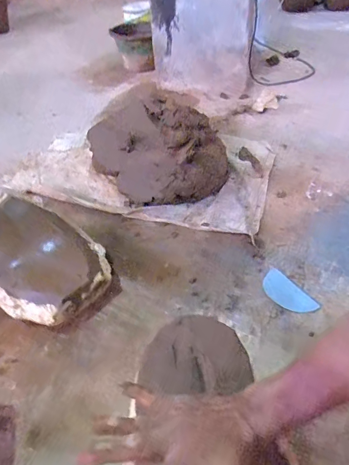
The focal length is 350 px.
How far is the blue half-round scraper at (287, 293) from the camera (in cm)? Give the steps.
Endpoints: (267, 272), (314, 311)
Actual size: about 11.5 cm
Size in the image = sqrt((314 - 267)^2 + (311 - 272)^2) = 61 px
Depth = focal length * actual size / size in the image = 350 * 11.5 / 61 = 66.0 cm
